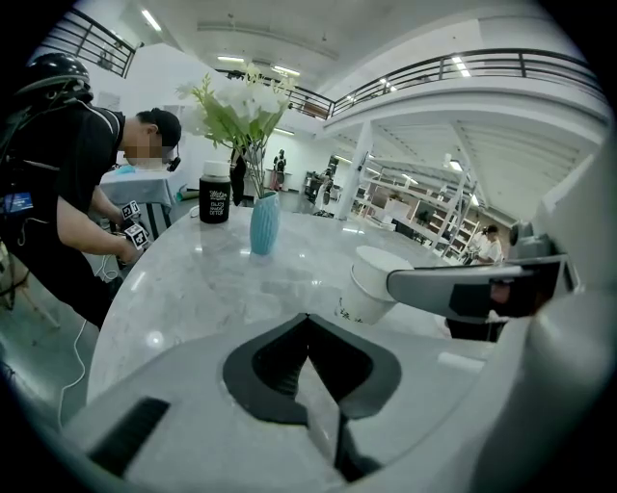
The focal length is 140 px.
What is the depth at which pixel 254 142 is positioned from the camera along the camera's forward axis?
0.179 metres

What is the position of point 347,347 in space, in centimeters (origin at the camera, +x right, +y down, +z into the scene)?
(2.0, 5.5, 6.5)

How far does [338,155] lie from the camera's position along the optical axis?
16.339 ft

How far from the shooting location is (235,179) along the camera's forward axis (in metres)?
2.354

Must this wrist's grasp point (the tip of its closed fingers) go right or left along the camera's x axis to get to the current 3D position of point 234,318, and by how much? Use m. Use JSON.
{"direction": "left", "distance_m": 0.100}

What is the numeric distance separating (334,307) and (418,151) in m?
4.917

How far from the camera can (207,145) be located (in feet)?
7.488

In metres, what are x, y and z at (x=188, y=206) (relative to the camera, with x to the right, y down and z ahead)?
(-2.137, -0.644, 2.115)

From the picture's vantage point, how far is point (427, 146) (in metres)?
2.565

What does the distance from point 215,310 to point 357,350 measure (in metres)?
0.176

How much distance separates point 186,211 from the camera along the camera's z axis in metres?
1.946

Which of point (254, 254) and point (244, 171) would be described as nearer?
point (254, 254)

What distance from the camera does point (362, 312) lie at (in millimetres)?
150

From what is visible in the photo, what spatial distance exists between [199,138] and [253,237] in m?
3.495

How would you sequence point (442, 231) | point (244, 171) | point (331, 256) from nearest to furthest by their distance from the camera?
point (331, 256) → point (442, 231) → point (244, 171)

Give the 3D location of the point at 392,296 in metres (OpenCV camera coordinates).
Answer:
(0.070, 0.045, 0.108)

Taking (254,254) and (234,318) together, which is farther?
(254,254)

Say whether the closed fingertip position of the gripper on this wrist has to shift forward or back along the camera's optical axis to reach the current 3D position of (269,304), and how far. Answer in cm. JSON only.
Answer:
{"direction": "forward", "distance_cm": 8.2}

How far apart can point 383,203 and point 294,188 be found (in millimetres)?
3711

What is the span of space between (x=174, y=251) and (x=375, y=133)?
4.088 m

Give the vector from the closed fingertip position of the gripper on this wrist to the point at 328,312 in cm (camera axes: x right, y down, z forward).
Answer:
(2.1, 5.2, 9.5)

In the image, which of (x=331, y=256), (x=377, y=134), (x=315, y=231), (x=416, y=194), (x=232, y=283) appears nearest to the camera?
(x=232, y=283)

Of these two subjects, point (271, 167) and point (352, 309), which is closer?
point (352, 309)

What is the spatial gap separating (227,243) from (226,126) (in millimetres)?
225

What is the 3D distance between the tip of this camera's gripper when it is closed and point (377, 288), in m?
0.061

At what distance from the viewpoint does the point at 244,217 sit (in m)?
0.438

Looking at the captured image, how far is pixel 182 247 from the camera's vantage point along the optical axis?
233mm
